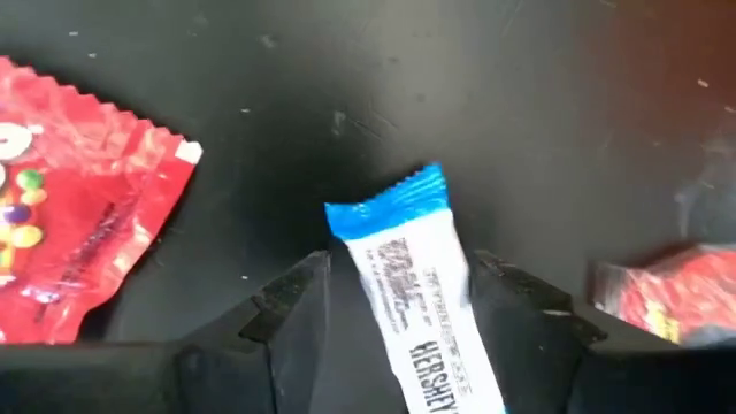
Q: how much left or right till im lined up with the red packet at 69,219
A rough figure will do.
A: Approximately 8 centimeters to the left.
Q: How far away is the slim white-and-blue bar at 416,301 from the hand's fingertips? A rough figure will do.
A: My estimate: 1 centimeter.
